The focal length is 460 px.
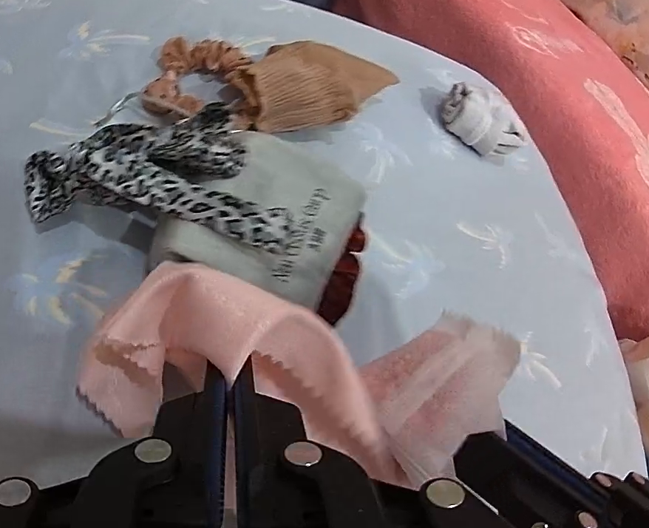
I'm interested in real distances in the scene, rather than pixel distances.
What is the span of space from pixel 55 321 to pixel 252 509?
12.0cm

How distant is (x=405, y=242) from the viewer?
25.3cm

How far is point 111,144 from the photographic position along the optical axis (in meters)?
0.149

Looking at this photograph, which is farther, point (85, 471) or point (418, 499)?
point (85, 471)

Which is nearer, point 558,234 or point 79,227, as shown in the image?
point 79,227

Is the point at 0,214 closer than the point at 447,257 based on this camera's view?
Yes

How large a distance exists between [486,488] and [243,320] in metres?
0.089

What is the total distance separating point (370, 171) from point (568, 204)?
0.342m

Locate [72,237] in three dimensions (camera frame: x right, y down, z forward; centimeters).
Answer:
(-10.3, -1.0, 16.7)

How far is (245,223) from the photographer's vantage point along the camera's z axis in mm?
154

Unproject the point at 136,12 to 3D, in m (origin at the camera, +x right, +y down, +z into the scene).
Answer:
(-0.121, -0.172, 0.256)

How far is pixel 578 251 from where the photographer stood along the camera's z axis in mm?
354

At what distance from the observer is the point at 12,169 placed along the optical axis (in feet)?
0.548

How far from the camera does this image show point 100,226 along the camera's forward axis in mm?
175

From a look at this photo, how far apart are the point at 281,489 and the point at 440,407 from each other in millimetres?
63

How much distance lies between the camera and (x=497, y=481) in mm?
118

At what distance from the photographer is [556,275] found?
31.7 centimetres
